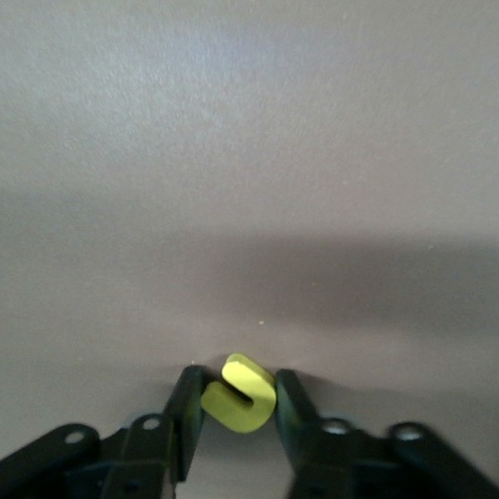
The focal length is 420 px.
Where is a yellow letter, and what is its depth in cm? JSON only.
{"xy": [239, 393], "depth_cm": 15.7}
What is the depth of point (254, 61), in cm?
14.0
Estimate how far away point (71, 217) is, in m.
0.152
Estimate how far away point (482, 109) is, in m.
0.137
